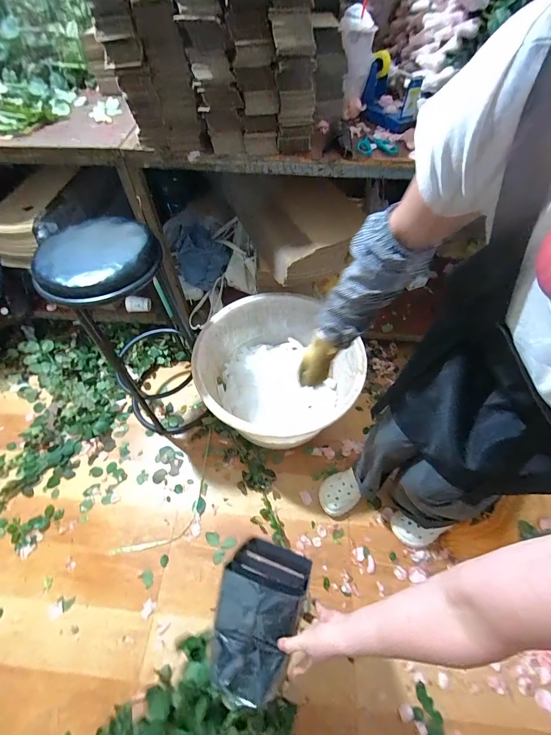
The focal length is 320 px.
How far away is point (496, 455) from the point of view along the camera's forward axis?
1.785 ft

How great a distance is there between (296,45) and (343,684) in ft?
5.244

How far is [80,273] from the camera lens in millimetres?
743

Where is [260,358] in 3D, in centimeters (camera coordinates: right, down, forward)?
(-6.1, -3.9, 130.2)

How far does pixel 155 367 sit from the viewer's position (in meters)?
1.468

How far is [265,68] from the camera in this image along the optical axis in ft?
2.314

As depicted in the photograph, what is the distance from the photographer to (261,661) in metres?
0.587

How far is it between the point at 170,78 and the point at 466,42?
2.652ft

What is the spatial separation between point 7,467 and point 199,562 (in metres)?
0.838

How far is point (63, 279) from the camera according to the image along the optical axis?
0.730 m

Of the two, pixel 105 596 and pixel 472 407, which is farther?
pixel 105 596

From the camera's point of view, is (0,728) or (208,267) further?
(208,267)

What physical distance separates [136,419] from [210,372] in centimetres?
44.4

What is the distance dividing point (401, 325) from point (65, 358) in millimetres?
1537

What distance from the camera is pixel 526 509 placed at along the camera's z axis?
0.843 metres

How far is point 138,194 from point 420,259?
881mm

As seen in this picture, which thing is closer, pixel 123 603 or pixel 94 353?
pixel 123 603

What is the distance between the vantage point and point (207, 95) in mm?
731

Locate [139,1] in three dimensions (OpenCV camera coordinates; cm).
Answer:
(-27.7, -74.8, 64.4)

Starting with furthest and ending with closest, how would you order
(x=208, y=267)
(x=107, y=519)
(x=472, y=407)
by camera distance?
1. (x=208, y=267)
2. (x=107, y=519)
3. (x=472, y=407)

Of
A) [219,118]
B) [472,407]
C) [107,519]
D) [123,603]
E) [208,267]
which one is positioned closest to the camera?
[472,407]

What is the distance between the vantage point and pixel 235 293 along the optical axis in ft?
4.785

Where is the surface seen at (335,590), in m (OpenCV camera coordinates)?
(0.189, 0.705, 0.999)
